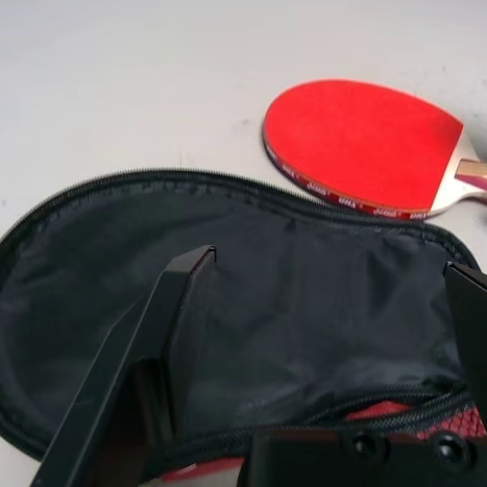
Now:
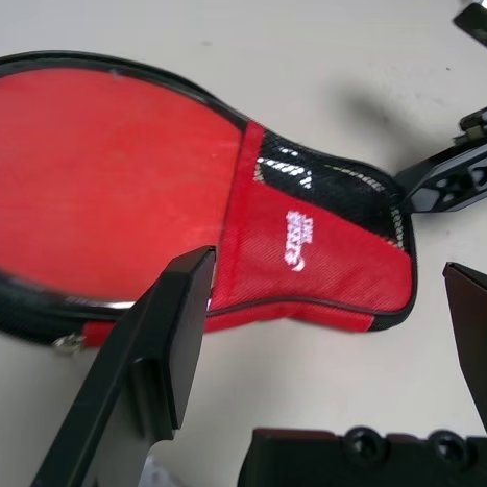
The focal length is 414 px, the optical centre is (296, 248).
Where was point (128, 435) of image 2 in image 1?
on the gripper
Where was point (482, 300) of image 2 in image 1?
on the gripper
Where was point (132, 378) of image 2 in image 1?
on the gripper
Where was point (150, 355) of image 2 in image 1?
on the gripper
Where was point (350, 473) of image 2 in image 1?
on the gripper
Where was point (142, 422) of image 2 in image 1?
on the gripper
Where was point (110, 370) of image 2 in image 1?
on the gripper
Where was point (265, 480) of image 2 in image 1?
on the gripper
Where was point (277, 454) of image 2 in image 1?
on the gripper
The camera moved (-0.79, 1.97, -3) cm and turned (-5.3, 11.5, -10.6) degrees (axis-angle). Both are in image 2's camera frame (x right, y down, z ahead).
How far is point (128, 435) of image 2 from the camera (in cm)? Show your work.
Match in image 1: it moves with the camera, so can't triangulate
Estimated depth ≈ 7.4 cm
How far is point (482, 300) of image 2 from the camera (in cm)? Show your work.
Match in image 1: it moves with the camera, so can't triangulate
Estimated depth ≈ 10.3 cm
